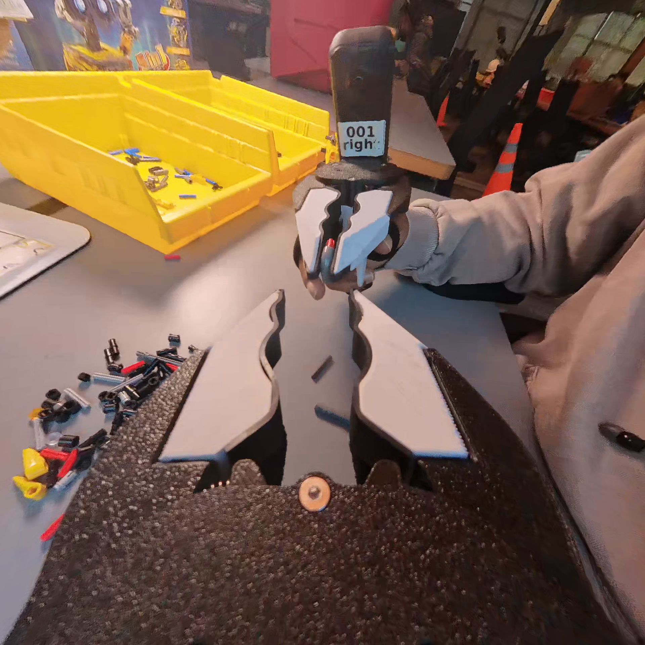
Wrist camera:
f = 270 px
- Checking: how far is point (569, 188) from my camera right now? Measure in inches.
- 12.0 in.
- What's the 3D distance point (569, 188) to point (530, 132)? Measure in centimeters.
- 357.8 cm.
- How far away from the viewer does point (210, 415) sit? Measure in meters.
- 0.072 m.
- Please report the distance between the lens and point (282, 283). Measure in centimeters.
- 32.6 cm.
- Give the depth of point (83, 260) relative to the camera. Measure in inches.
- 11.4 in.
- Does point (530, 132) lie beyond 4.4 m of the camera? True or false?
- False.
